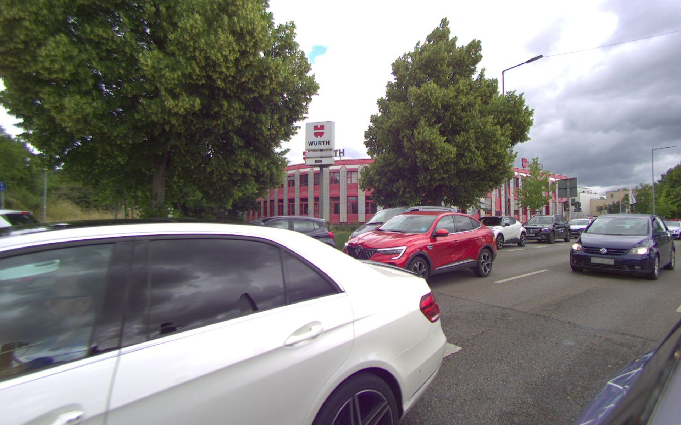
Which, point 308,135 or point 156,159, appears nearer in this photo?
point 156,159

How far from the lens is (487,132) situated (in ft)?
55.9

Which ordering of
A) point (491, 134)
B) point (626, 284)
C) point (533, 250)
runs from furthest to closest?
point (491, 134), point (533, 250), point (626, 284)

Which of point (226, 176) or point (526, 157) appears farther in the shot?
point (526, 157)

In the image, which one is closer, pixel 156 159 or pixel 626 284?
pixel 626 284

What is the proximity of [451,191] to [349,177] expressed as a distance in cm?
2352

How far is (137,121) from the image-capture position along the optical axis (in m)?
10.3

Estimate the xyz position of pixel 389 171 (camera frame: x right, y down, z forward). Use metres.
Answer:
(2.87, -1.89, 18.89)

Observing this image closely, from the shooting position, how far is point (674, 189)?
55666mm

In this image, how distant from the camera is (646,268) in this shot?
818cm

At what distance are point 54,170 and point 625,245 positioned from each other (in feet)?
51.9

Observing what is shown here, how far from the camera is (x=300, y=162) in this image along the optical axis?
1730 inches

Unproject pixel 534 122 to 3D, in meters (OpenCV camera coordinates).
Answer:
(10.43, -4.34, 18.49)

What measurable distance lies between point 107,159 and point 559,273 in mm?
14000

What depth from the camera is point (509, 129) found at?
693 inches

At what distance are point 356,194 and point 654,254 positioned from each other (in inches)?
1271

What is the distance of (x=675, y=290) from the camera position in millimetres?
6891

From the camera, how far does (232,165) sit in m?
11.3

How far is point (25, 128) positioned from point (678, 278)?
57.4ft

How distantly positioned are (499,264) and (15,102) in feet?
50.8

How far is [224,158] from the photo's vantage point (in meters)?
11.4

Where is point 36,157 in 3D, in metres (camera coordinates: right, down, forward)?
(-9.03, -1.47, 10.61)

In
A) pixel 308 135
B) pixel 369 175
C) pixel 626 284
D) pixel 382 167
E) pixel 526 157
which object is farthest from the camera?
pixel 526 157
